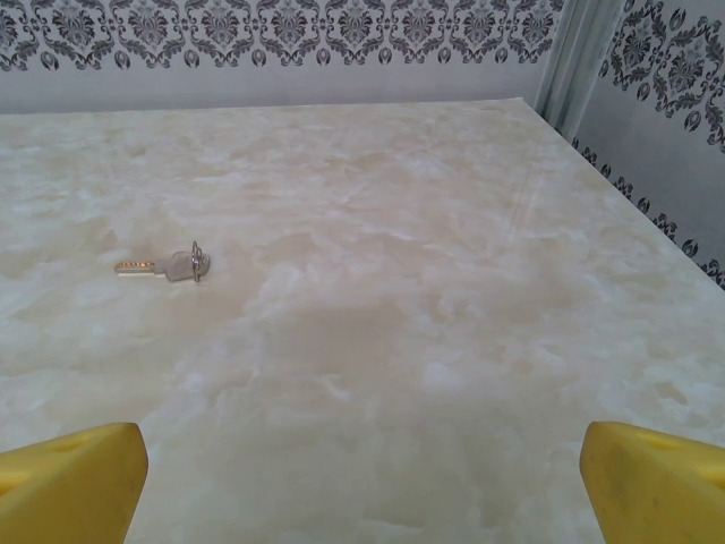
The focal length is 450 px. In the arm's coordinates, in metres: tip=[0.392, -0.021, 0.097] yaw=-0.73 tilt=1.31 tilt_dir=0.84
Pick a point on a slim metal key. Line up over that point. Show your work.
Slim metal key: at (185, 265)
Going straight down, the gripper lands: below the image
Error right in the image ≈ -0.103 m
Error up in the image ≈ 0.154 m
Image right, in the arm's axes = (cos(yaw), sin(yaw)) = (cos(-0.73), sin(-0.73)) = (0.745, -0.667)
Image up, in the arm's axes = (-sin(yaw), cos(yaw)) = (0.667, 0.745)
Move = error right · image right + error up · image up = -0.103 · (0.745, -0.667) + 0.154 · (0.667, 0.745) = (0.026, 0.183) m
Goal = tip + move = (0.392, -0.021) + (0.026, 0.183) = (0.418, 0.162) m
Distance to move = √(0.026² + 0.183²) = 0.185 m
Lined up before the move (within 0.02 m)? 0.185 ≥ 0.02, so no
